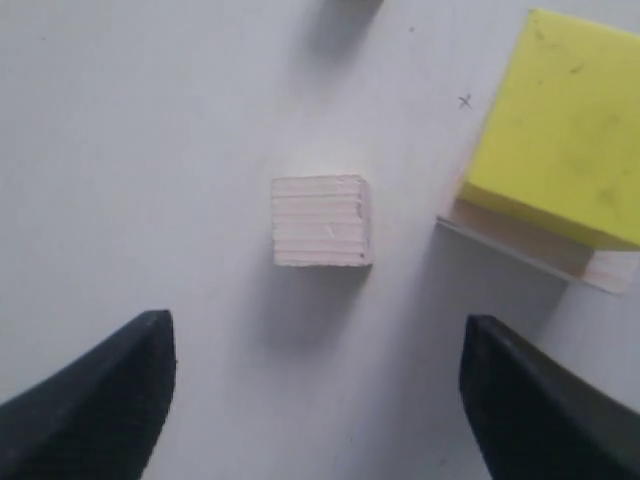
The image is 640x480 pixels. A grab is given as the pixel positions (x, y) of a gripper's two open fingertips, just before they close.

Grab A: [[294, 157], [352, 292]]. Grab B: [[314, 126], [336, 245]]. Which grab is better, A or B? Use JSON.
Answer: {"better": "A", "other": "finger_hits_object"}

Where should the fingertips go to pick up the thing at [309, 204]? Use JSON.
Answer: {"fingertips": [[271, 225], [388, 222]]}

